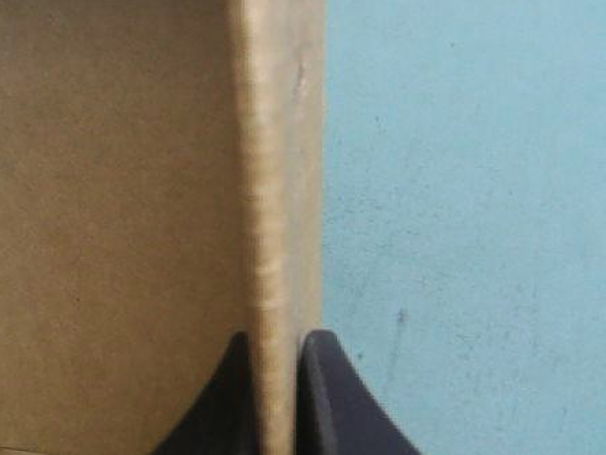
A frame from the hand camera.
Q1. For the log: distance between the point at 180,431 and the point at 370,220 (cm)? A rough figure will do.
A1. The distance from the point at 180,431 to the point at 370,220 is 38 cm.

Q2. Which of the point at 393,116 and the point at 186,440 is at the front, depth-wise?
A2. The point at 393,116 and the point at 186,440 differ in depth, and the closer of them is the point at 186,440.

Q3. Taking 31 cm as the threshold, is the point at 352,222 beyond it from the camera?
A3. Yes

